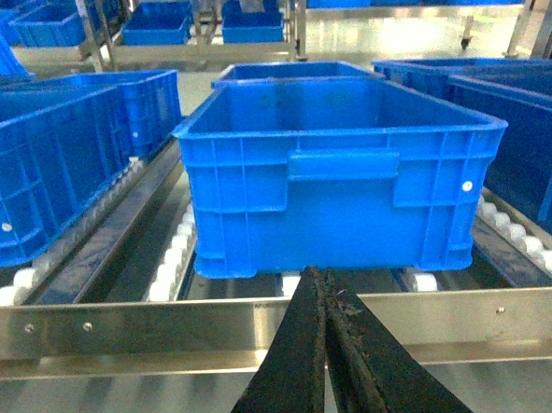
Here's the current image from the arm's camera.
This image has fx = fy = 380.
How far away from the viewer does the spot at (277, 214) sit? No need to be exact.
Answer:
Approximately 37 centimeters
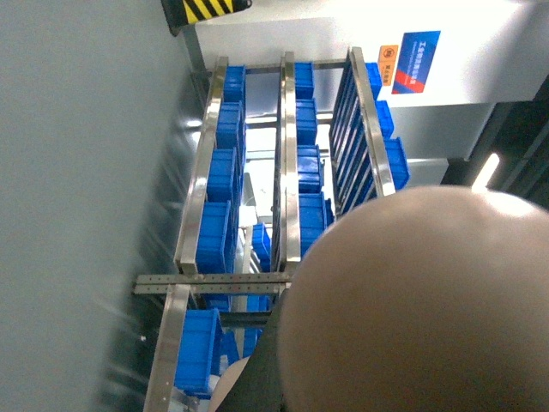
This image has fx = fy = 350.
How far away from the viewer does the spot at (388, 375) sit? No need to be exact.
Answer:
Approximately 6 centimeters
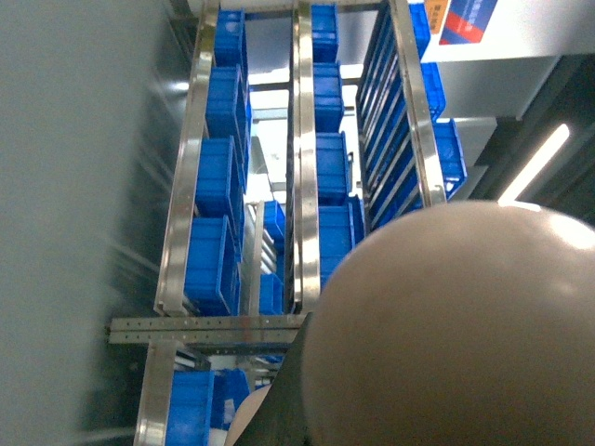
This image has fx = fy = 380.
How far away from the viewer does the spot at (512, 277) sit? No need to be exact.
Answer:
Approximately 6 centimeters
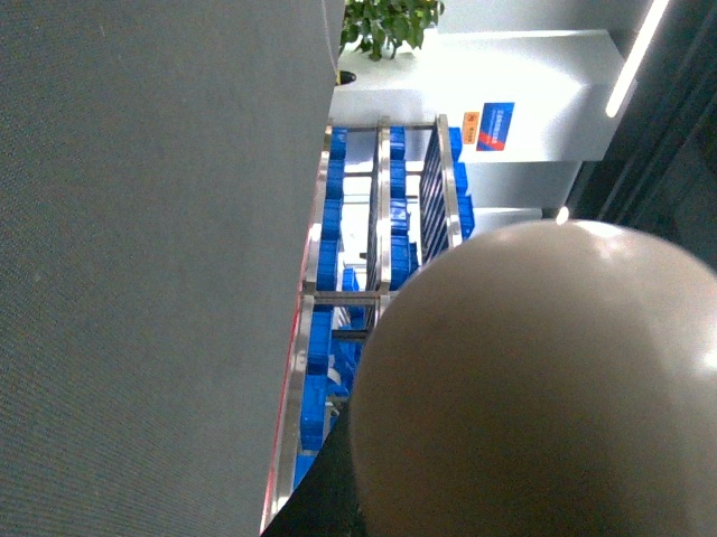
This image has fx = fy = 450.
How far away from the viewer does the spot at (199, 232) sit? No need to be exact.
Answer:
Approximately 38 centimeters
